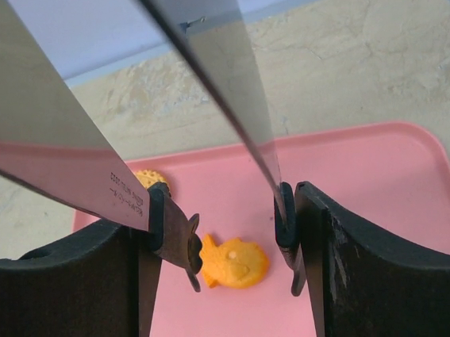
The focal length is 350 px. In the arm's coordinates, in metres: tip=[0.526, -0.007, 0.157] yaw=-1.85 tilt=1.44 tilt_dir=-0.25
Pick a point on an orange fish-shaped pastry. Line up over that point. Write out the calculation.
Orange fish-shaped pastry: at (234, 262)
Spot straight below the gripper: (268, 255)
Offset right in the image ≈ -0.025 m
Offset up in the image ≈ -0.004 m
Image right, in the arm's axes = (cos(yaw), sin(yaw)) = (cos(-1.85), sin(-1.85)) = (-0.276, -0.961)
Image up, in the arm's axes = (-sin(yaw), cos(yaw)) = (0.961, -0.276)
Move = offset right · image right + offset up · image up = -0.025 · (-0.276, -0.961) + (-0.004) · (0.961, -0.276) = (0.003, 0.025) m
New position = tip + move = (0.526, -0.007) + (0.003, 0.025) = (0.529, 0.018) m
Distance to move = √(0.003² + 0.025²) = 0.025 m
Lined up to begin with (within 0.02 m)? 0.025 ≥ 0.02, so no
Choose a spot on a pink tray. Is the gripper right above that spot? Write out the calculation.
Pink tray: at (386, 171)
Spot straight below the gripper: (268, 255)
Offset right in the image ≈ 0.095 m
Offset up in the image ≈ 0.061 m
Image right, in the arm's axes = (cos(yaw), sin(yaw)) = (cos(-1.85), sin(-1.85)) = (-0.276, -0.961)
Image up, in the arm's axes = (-sin(yaw), cos(yaw)) = (0.961, -0.276)
Move = offset right · image right + offset up · image up = 0.095 · (-0.276, -0.961) + 0.061 · (0.961, -0.276) = (0.032, -0.108) m
New position = tip + move = (0.526, -0.007) + (0.032, -0.108) = (0.558, -0.115) m
Distance to move = √(0.032² + (-0.108)²) = 0.113 m
Lined up (within 0.02 m)? 0.113 ≥ 0.02, so no
